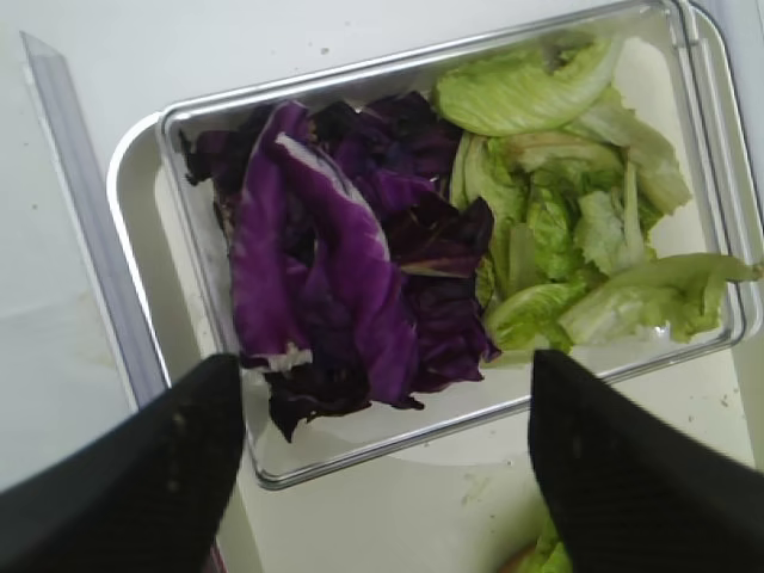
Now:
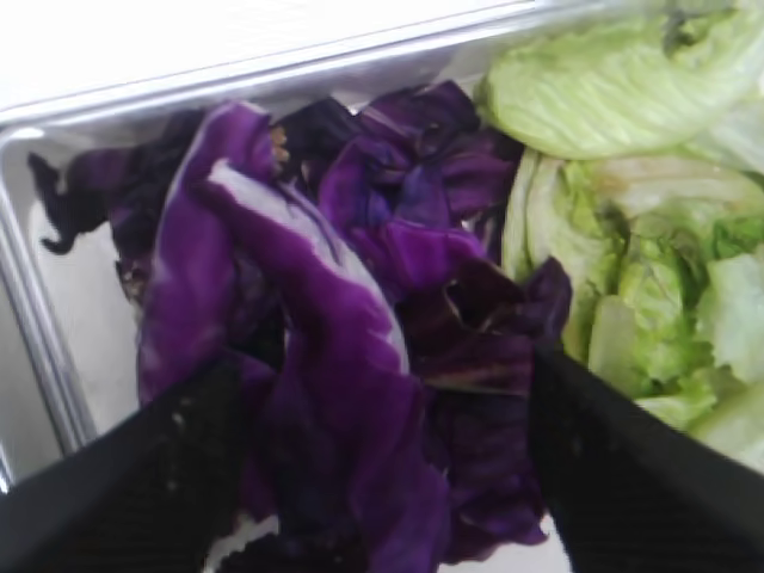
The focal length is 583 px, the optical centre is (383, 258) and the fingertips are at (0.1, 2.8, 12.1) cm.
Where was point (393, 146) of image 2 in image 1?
[380, 130]
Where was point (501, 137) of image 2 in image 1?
[448, 125]
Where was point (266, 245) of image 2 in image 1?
[305, 183]
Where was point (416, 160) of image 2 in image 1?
[393, 138]
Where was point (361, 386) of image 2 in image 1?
[360, 268]
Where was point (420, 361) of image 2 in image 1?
[397, 257]
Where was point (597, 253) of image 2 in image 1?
[512, 198]
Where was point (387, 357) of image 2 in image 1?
[376, 249]
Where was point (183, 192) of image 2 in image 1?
[260, 150]
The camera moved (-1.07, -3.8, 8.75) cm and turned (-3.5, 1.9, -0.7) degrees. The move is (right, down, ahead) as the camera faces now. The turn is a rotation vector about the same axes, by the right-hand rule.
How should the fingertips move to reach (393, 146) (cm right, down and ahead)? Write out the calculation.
In image 1: (380, 130)
Lens distortion: small
With the camera's turn undone = (380, 130) rotated by (3.5, -1.9, 0.7) degrees = (362, 92)
Shift in y = 92 − 146 = -54 px
Pixels from centre = 92 − 258 = -166 px
Depth = (focal length × move down − pixels from centre × move ahead) ÷ shift = (583 × (-3.8) − (-166) × 8.75) ÷ (-54) = (-2215.4 − (-1452.5)) ÷ (-54) = -762.9 ÷ (-54) = 14.1 cm
Right of the camera = (x − centre x) × depth ÷ focal length = (393 − 383) × 14.1 ÷ 583 = 0.2 cm
Down from the camera = (y − centre y) × depth ÷ focal length = (146 − 258) × 14.1 ÷ 583 = -2.7 cm
From the fingertips = (right, down, depth) − fingertips = (0.2, -2.7, 14.1) − (0.1, 2.8, 12.1) = (0.1, -5.5, 2.0) cm
Between the fingers? no
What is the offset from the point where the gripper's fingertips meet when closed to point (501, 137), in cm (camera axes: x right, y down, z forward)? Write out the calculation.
In image 1: (448, 125)
Lens distortion: small
With the camera's turn undone = (448, 125) rotated by (3.5, -1.9, 0.7) degrees = (431, 88)
Shift in x = 431 − 501 = -70 px
Pixels from centre = 431 − 383 = 48 px
Depth = (focal length × move right − pixels from centre × move ahead) ÷ shift = (583 × (-1.07) − 48 × 8.75) ÷ (-70) = (-623.81 − 420) ÷ (-70) = -1043.81 ÷ (-70) = 14.9 cm
Right of the camera = (x − centre x) × depth ÷ focal length = (501 − 383) × 14.9 ÷ 583 = 3.0 cm
Down from the camera = (y − centre y) × depth ÷ focal length = (137 − 258) × 14.9 ÷ 583 = -3.1 cm
From the fingertips = (right, down, depth) − fingertips = (3.0, -3.1, 14.9) − (0.1, 2.8, 12.1) = (2.9, -5.9, 2.8) cm
Between the fingers? no
